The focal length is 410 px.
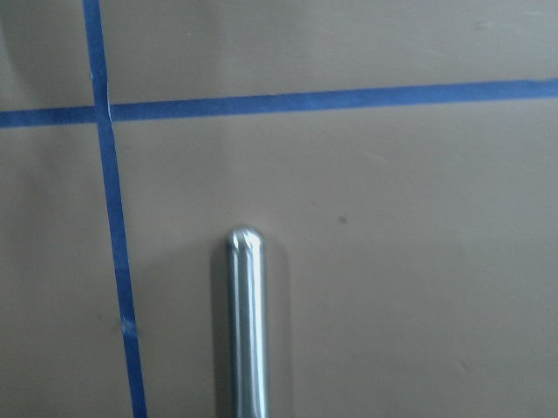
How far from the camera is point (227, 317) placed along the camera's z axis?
0.819 feet

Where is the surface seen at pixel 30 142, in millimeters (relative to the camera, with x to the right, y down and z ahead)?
(-149, -42, 243)

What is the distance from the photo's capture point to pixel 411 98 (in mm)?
215

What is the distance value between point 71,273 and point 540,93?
28.9 cm

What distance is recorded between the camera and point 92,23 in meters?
0.23

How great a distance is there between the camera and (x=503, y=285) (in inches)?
9.01

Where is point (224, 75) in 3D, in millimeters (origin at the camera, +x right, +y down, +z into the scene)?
(-30, -75, 223)

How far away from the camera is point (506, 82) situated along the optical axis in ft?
0.68

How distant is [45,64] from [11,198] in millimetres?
85

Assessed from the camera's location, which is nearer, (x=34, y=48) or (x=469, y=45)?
(x=469, y=45)

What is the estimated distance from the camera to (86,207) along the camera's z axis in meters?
0.25

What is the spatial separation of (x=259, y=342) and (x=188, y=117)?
137 millimetres

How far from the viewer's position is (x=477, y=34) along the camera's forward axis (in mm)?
205

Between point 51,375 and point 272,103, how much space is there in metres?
0.23

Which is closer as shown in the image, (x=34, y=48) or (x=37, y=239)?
(x=34, y=48)

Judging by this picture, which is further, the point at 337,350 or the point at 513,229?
the point at 337,350

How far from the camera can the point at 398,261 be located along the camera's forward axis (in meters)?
0.23

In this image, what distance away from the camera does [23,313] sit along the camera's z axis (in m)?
0.27

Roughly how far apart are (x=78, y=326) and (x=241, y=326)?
11.2 cm

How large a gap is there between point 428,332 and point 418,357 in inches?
0.68

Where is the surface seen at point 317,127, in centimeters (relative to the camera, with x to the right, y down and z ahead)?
(2.1, -4.6, 22.3)
